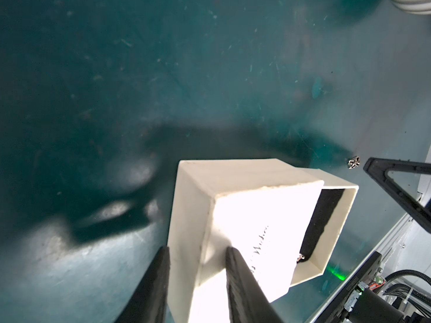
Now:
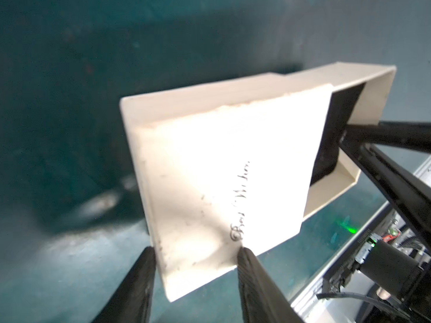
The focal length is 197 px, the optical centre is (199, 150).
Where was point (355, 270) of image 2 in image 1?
[344, 318]
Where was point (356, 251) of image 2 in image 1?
[345, 299]
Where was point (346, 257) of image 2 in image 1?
[336, 304]
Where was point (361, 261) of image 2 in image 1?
[350, 310]
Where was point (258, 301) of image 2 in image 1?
on the gripper
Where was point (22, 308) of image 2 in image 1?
out of view
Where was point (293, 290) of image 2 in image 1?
out of view
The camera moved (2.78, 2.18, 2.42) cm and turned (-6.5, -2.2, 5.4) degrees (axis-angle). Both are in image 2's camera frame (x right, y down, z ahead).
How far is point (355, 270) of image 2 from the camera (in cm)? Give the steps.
In image 1: (344, 318)
Lens distortion: small, but non-square pixels can throw off triangulation
Depth by eye ≈ 33.6 cm
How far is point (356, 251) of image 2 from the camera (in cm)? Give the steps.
In image 1: (345, 299)
Lens distortion: small, but non-square pixels can throw off triangulation
Depth by eye ≈ 33.0 cm
